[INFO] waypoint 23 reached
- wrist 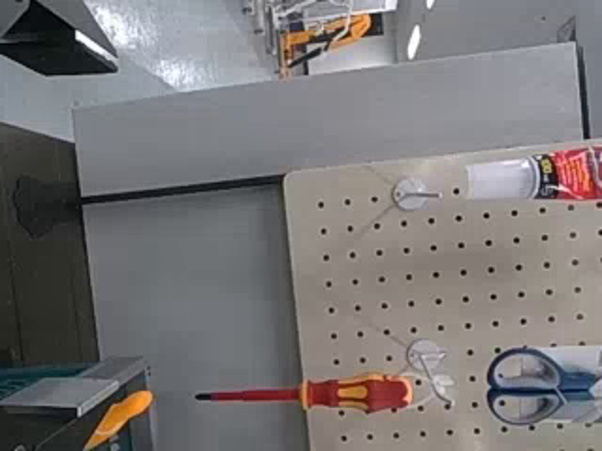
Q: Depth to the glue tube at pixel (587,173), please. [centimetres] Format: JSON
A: {"estimate_cm": 31.8}
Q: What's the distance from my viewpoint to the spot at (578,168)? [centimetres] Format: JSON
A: {"estimate_cm": 31.8}
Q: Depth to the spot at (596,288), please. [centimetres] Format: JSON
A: {"estimate_cm": 41.0}
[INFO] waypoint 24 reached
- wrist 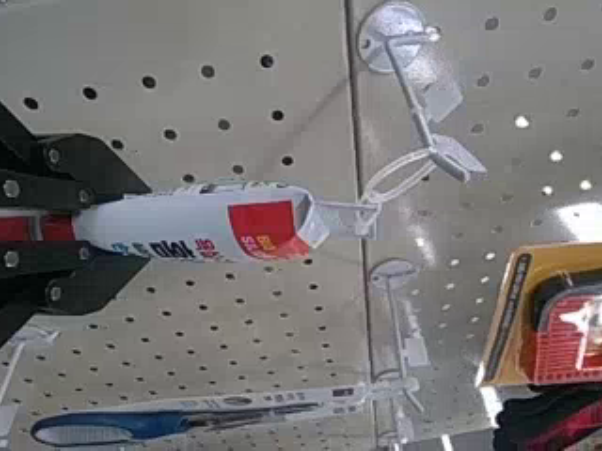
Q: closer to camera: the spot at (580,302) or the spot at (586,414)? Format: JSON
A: {"estimate": "spot at (580,302)"}
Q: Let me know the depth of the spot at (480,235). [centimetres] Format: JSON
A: {"estimate_cm": 29.4}
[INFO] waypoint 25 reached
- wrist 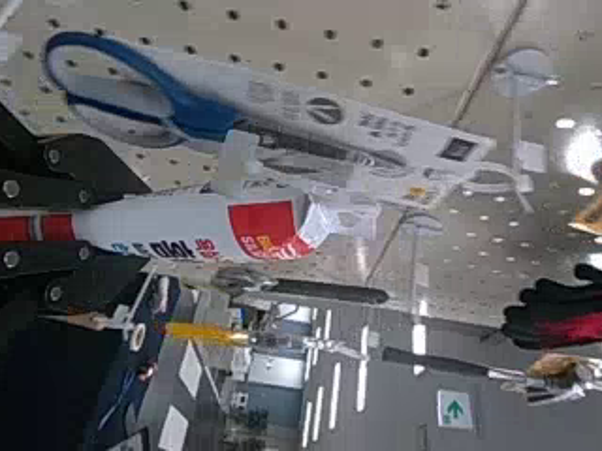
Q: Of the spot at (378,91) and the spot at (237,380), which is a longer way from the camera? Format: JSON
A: {"estimate": "spot at (237,380)"}
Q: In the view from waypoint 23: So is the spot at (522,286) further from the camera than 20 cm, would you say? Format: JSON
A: {"estimate": true}
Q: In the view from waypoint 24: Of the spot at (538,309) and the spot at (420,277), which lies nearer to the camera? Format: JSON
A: {"estimate": "spot at (538,309)"}
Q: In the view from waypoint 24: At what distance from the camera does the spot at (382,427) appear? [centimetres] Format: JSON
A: {"estimate_cm": 52.8}
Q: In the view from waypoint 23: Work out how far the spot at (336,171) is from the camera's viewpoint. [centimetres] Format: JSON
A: {"estimate_cm": 44.3}
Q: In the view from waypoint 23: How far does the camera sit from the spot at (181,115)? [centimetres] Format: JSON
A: {"estimate_cm": 49.0}
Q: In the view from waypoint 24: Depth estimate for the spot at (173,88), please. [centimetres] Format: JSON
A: {"estimate_cm": 20.3}
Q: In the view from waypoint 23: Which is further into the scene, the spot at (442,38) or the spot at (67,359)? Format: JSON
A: {"estimate": "spot at (442,38)"}
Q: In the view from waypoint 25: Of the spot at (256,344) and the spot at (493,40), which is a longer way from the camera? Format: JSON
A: {"estimate": "spot at (256,344)"}
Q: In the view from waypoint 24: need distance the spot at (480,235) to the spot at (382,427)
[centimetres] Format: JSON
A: {"estimate_cm": 35.1}
